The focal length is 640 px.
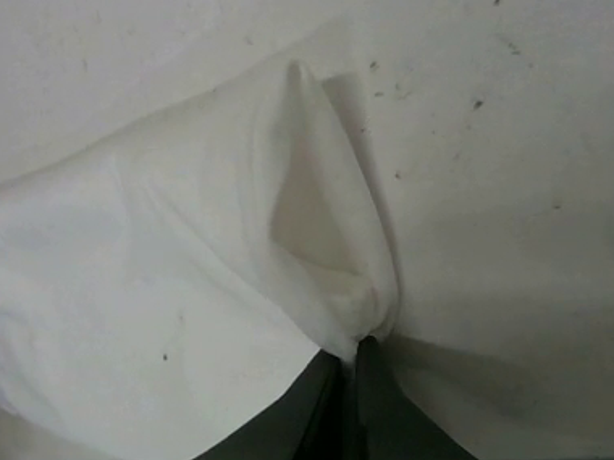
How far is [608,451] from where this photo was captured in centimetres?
10.9

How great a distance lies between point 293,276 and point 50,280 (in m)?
0.17

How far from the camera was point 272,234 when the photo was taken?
0.16 meters

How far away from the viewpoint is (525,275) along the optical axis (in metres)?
0.12

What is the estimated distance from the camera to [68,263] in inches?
10.57

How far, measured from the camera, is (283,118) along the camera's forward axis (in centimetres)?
15.1

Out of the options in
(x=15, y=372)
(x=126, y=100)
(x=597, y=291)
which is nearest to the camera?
(x=597, y=291)

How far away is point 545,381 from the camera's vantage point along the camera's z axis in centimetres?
11.7

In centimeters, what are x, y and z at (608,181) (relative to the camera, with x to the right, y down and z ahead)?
(5.0, -0.8, 10.1)

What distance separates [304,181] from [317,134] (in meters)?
0.01

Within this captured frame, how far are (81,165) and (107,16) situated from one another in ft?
0.17

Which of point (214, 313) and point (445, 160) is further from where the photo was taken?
point (214, 313)

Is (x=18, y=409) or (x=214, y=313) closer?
(x=214, y=313)

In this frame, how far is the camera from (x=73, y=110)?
0.25 metres

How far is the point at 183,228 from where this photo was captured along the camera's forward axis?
0.628ft

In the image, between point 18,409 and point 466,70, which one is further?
point 18,409

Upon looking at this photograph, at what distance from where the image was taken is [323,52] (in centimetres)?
14.5

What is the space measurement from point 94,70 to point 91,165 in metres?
0.03

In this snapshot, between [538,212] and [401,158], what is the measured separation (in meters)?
0.03

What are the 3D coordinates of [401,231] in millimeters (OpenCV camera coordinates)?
(21, 0, 137)

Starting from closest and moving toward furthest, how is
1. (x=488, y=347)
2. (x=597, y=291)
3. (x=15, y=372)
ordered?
(x=597, y=291) → (x=488, y=347) → (x=15, y=372)

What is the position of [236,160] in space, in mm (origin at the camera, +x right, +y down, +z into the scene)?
(-17, -17, 166)

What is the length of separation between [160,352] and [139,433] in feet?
0.16
